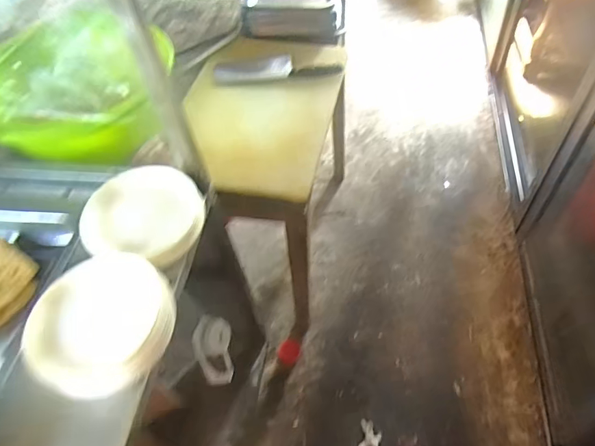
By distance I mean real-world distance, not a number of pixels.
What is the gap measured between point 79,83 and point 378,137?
1327 millimetres

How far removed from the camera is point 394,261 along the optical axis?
1.541 metres

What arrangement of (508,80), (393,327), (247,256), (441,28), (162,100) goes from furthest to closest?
(441,28) > (508,80) > (247,256) > (393,327) > (162,100)

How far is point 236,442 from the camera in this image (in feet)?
3.831

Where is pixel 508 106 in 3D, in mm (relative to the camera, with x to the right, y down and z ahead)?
(988, -547, 1971)

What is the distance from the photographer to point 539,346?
1294 mm

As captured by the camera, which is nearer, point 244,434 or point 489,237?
point 244,434

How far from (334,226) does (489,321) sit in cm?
63.9

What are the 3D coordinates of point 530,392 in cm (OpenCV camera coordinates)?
(68.5, 49.9, 123.4)

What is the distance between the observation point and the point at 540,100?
199.0cm

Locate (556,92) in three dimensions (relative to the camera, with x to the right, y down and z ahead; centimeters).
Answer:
(132.7, -67.3, 213.8)

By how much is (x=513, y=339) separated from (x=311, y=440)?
2.281ft

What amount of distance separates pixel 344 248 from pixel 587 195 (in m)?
0.820

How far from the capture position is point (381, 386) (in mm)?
1312

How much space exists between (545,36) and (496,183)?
93.3cm

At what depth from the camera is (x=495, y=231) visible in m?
1.559

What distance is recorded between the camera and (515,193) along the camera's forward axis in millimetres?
1660

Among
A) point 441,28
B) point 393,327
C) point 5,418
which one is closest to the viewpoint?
point 5,418

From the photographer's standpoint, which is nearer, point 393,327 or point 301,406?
point 301,406

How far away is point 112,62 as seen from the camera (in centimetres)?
88.3

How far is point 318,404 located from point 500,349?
0.590 meters

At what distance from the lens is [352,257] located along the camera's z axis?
156.1 centimetres
